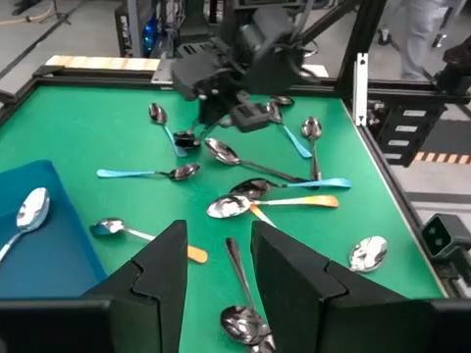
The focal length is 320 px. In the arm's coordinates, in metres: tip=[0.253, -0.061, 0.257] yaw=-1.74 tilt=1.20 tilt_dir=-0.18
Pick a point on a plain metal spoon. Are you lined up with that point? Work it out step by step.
Plain metal spoon: at (244, 327)
Going straight down, the gripper lands: below the image
Gap right in the image ≈ 0.053 m
Gap up in the image ≈ 0.079 m
Image right, in the arm's axes = (cos(yaw), sin(yaw)) = (cos(-1.74), sin(-1.74)) = (-0.168, -0.986)
Image up, in the arm's axes = (-sin(yaw), cos(yaw)) = (0.986, -0.168)
Move = gap right × image right + gap up × image up = 0.053 × (-0.168, -0.986) + 0.079 × (0.986, -0.168) = (0.069, -0.066) m
Target = tip + move = (0.253, -0.061) + (0.069, -0.066) = (0.322, -0.127) m
Distance to move = √(0.069² + (-0.066)²) = 0.095 m
Lined up (within 0.02 m)? 0.095 ≥ 0.02, so no
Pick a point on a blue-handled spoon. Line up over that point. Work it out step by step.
Blue-handled spoon: at (185, 171)
Going straight down, the gripper lands: below the image
Gap right in the image ≈ -0.012 m
Gap up in the image ≈ 0.327 m
Image right, in the arm's axes = (cos(yaw), sin(yaw)) = (cos(-1.74), sin(-1.74)) = (-0.168, -0.986)
Image up, in the arm's axes = (-sin(yaw), cos(yaw)) = (0.986, -0.168)
Move = gap right × image right + gap up × image up = -0.012 × (-0.168, -0.986) + 0.327 × (0.986, -0.168) = (0.324, -0.043) m
Target = tip + move = (0.253, -0.061) + (0.324, -0.043) = (0.577, -0.104) m
Distance to move = √(0.324² + (-0.043)²) = 0.327 m
Lined up already (within 0.02 m)? 0.327 ≥ 0.02, so no
